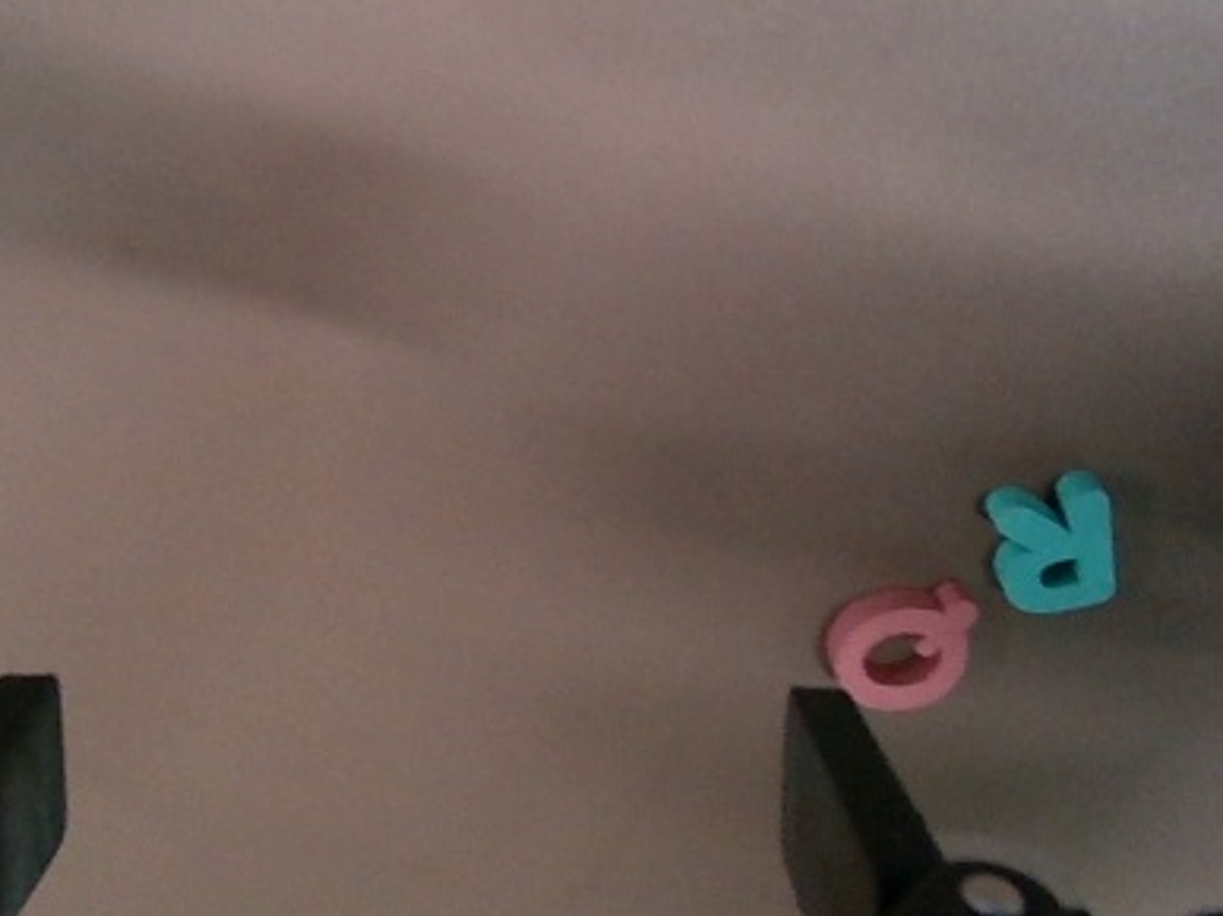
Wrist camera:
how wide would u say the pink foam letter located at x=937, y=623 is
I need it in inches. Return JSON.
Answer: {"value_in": 1.3}
